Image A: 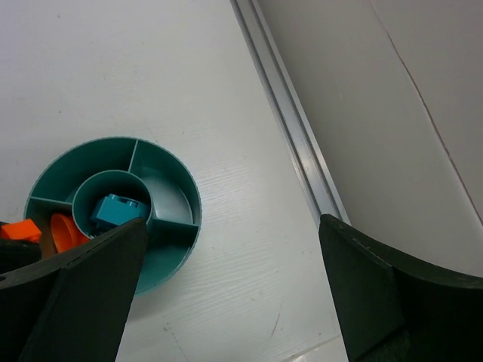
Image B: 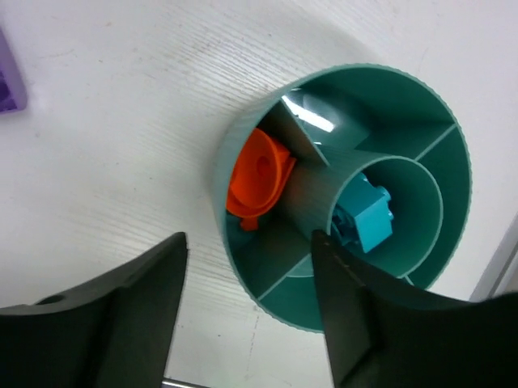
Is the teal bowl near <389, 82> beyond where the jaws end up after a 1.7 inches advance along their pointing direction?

Yes

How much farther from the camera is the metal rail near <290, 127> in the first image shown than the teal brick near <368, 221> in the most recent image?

12.1 inches

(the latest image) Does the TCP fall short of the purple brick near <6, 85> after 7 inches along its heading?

No

